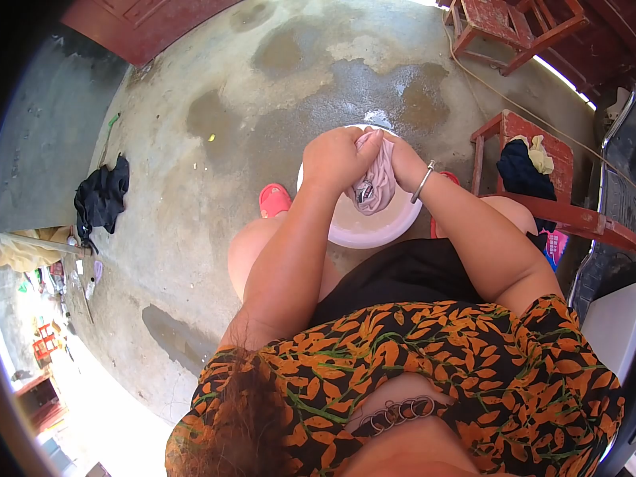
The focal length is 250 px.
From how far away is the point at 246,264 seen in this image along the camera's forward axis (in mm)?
328

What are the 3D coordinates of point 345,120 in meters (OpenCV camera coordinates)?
(0.080, -0.402, 0.763)

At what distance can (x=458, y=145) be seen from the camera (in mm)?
712

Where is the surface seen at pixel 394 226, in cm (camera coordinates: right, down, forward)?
(22.3, -3.6, 69.8)

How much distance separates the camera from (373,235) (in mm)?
690

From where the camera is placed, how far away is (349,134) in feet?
0.990

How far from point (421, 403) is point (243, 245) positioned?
28.9 cm

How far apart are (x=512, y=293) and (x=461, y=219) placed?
0.378ft

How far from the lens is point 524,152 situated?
36.0 centimetres

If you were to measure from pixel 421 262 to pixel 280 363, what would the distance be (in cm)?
33.7

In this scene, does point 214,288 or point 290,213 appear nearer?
point 290,213

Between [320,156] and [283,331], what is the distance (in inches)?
8.71

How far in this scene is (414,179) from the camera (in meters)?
0.314

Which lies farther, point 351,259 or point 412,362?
point 351,259

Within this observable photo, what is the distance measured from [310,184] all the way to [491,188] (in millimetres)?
737

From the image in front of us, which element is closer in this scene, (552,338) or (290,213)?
(552,338)

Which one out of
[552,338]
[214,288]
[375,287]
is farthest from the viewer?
[214,288]

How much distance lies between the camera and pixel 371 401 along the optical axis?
0.560ft

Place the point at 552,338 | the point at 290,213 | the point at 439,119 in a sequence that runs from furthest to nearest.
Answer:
the point at 439,119
the point at 290,213
the point at 552,338

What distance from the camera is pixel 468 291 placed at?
0.323 meters

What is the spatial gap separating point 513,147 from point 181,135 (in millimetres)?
1133

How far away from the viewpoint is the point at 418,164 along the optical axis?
30.9 centimetres

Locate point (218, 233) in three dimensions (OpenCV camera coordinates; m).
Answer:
(-0.372, -0.019, 0.857)
